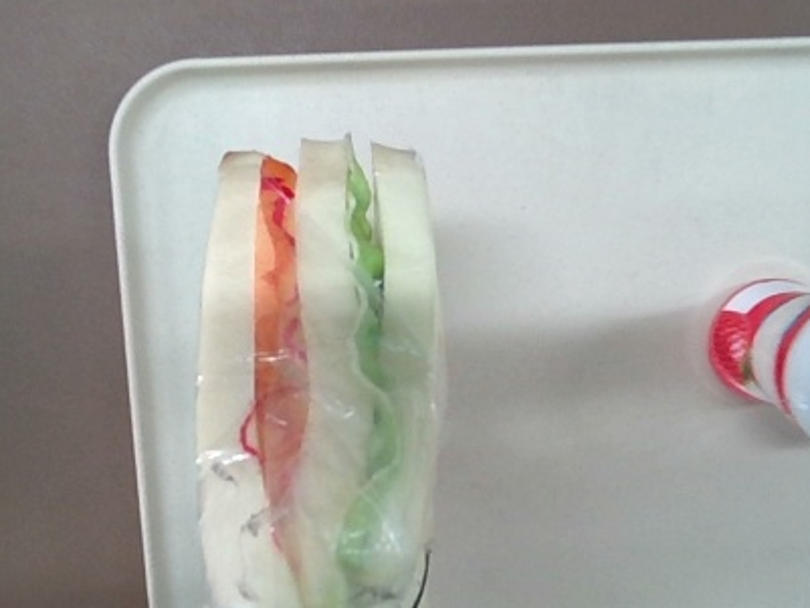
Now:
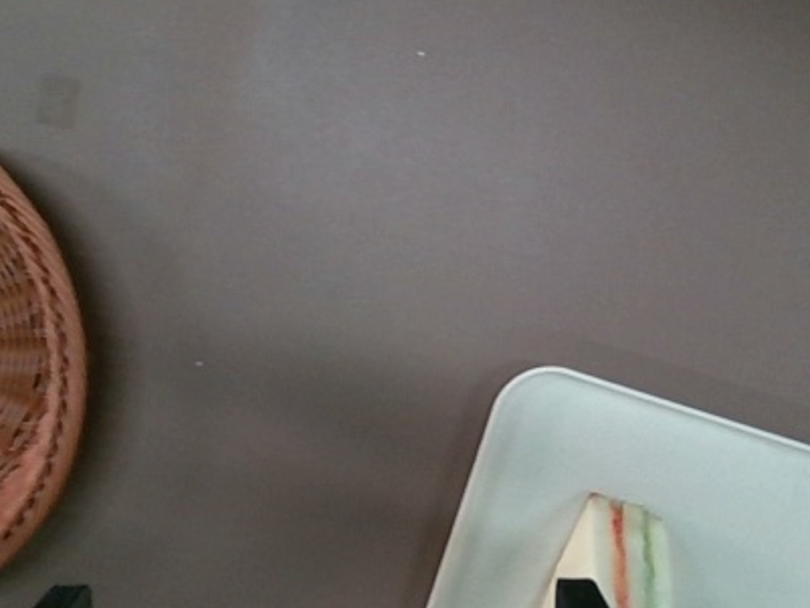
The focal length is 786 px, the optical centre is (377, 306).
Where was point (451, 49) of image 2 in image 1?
out of view
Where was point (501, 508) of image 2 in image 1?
[193, 303]
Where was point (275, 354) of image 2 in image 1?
out of view
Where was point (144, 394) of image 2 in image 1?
out of view
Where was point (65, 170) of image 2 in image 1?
out of view
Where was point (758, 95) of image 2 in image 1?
out of view
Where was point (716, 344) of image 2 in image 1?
out of view
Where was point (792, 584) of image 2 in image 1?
[636, 261]
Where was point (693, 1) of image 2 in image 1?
out of view
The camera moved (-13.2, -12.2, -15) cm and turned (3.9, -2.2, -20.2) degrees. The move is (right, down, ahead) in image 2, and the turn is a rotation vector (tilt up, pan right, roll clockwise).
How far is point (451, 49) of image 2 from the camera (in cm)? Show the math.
Match in image 1: out of view, so can't triangulate
Estimated depth ≈ 45.0 cm
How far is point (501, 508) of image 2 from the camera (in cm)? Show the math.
Match in image 1: (193, 303)
Lens distortion: small
With the camera's turn undone = (193, 303) rotated by (-3.9, 2.2, 20.2) degrees = (227, 298)
Parallax in x = 227 − 501 = -274 px
Pixels from centre = 227 − 377 = -150 px
Depth = (focal length × move right − pixels from centre × move ahead) / parallax = (786 × (-13.2) − (-150) × (-15)) / (-274) = (-10375.2 − 2250) / (-274) = -12625.2 / (-274) = 46.1 cm
